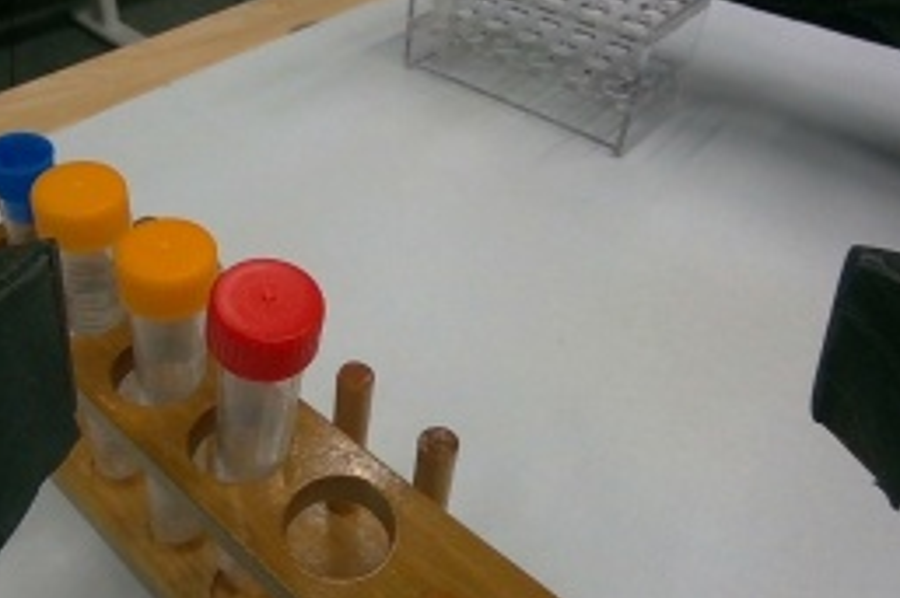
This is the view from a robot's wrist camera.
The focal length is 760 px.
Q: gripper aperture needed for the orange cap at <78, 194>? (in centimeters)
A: 2.0 centimeters
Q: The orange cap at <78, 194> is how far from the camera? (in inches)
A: 6.7 inches
